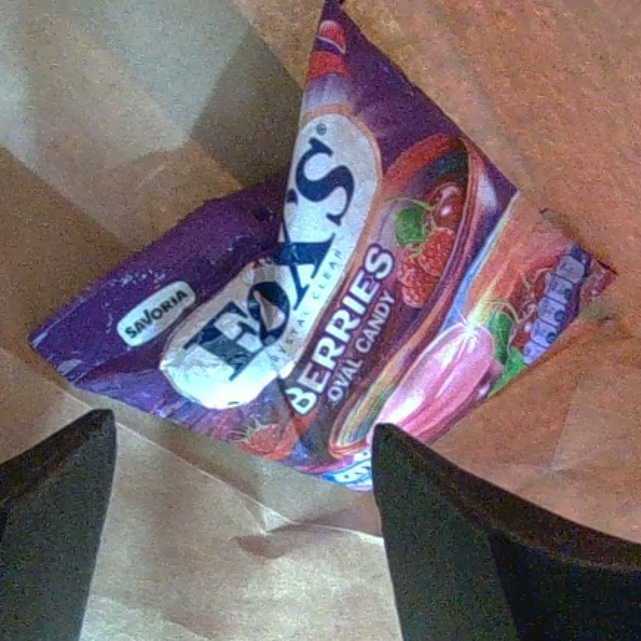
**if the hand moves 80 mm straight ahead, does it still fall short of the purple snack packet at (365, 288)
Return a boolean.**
False

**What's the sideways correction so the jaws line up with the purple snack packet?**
Right: 33 mm.

